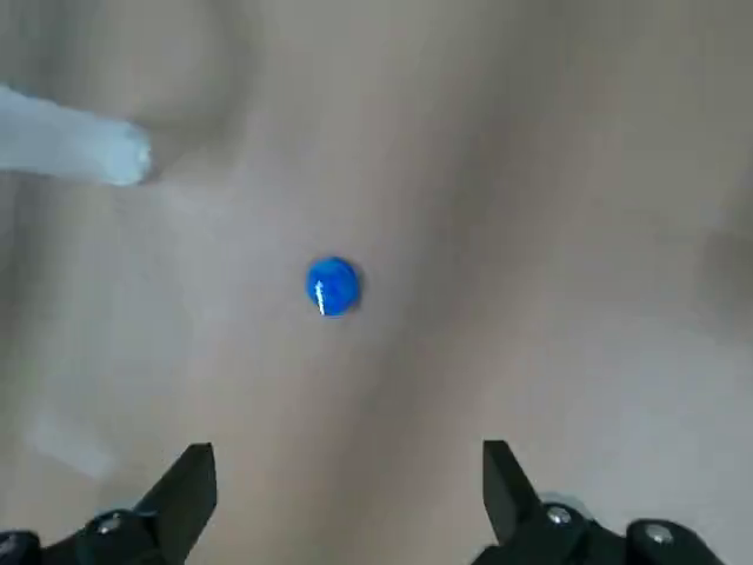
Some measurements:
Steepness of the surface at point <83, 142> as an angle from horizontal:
86 deg
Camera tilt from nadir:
18 deg
